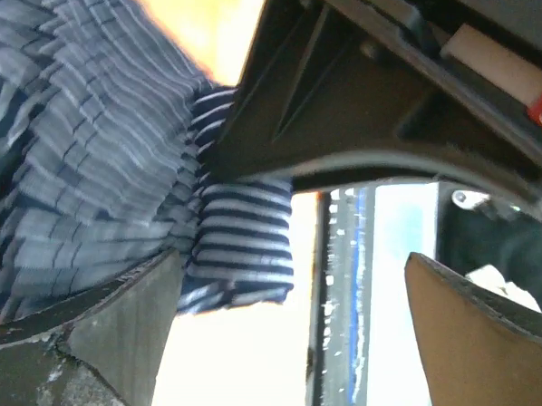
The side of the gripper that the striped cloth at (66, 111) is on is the left.
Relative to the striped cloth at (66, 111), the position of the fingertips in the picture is lower.
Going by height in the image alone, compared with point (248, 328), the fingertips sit higher.
